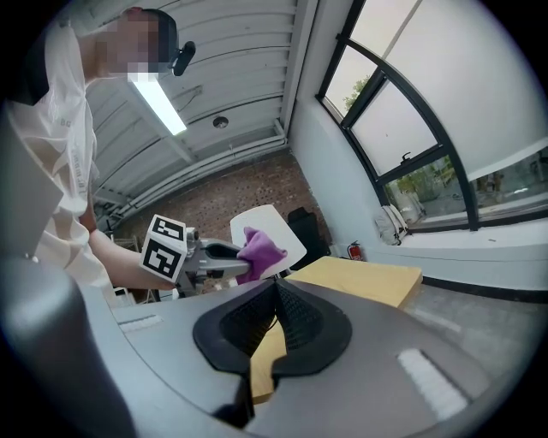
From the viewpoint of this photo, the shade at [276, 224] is 0.33 meters away.
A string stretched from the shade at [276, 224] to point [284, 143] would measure 2.48 meters.
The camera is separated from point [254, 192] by 2.39 meters.
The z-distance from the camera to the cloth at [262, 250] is 0.24 meters.
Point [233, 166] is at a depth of 2.44 meters.
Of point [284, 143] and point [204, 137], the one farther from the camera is point [284, 143].
